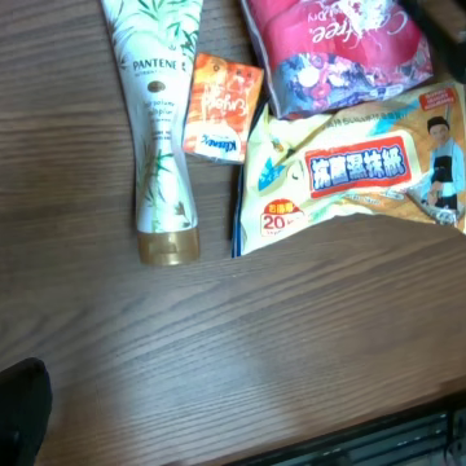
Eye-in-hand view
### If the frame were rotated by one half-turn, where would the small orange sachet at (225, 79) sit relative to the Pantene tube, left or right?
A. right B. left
B

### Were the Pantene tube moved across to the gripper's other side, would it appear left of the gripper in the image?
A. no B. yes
A

